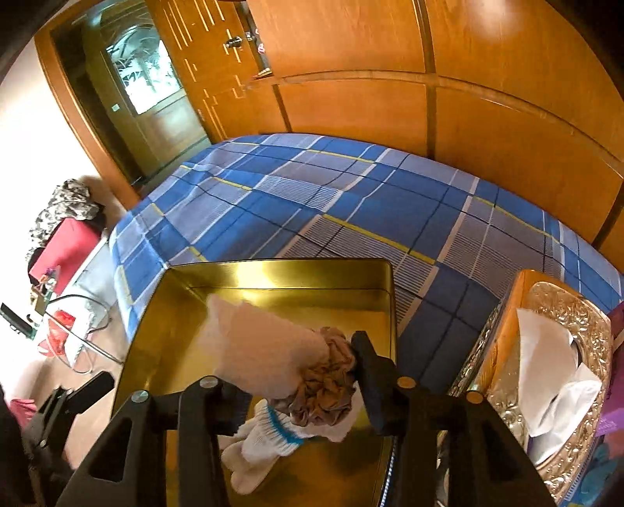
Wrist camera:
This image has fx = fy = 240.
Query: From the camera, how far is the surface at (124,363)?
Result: 207 mm.
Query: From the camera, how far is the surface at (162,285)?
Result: 271 mm.
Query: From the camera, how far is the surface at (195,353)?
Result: 254 mm.
